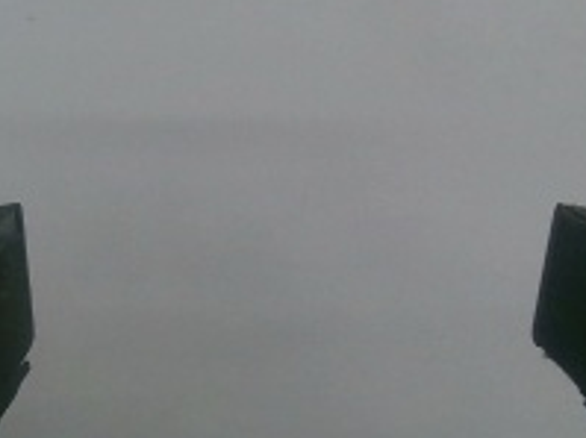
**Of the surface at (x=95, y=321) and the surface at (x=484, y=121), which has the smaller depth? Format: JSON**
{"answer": "surface at (x=95, y=321)"}

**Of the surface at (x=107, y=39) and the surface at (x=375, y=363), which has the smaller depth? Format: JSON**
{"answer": "surface at (x=375, y=363)"}

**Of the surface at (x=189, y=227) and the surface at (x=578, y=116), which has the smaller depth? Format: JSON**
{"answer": "surface at (x=189, y=227)"}

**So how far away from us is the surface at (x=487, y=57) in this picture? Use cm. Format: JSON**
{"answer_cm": 21.0}

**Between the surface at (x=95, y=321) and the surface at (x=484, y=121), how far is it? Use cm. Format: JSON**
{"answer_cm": 12.5}

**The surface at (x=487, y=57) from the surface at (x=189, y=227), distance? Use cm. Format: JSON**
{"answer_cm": 11.5}

